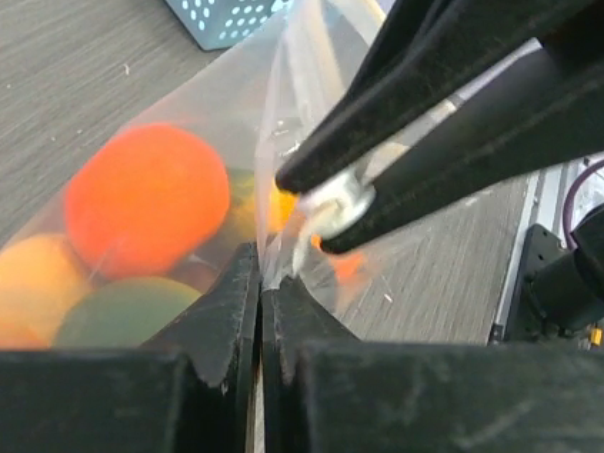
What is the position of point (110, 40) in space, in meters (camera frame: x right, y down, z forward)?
(-0.172, -0.167, 0.484)

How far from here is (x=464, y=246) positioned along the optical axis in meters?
0.56

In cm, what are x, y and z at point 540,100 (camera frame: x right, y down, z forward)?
(4.0, -2.1, 9.6)

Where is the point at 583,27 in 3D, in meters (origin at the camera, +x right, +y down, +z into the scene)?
(0.052, -0.037, 0.105)

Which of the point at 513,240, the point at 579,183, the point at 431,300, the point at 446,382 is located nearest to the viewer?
the point at 446,382

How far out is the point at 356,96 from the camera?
12.3 cm

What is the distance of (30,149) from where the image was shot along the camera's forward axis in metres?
0.39

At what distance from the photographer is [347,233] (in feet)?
0.38

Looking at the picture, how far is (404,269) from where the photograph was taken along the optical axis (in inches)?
19.65

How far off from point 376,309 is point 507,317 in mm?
145

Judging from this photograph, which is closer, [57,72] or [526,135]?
[526,135]

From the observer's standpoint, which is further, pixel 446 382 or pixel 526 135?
pixel 526 135

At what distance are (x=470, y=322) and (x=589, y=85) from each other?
1.433ft

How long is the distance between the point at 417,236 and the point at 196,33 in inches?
11.27

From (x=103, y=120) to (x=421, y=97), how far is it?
38.3cm

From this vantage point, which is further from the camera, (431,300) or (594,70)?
(431,300)

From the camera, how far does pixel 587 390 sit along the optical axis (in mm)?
35

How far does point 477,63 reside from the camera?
9.5cm

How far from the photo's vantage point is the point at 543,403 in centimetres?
3.4

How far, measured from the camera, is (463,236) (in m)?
0.56

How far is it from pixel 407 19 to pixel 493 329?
1.415 ft

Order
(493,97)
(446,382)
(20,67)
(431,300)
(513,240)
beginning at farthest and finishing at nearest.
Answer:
(513,240), (431,300), (20,67), (493,97), (446,382)

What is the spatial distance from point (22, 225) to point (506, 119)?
0.34 meters
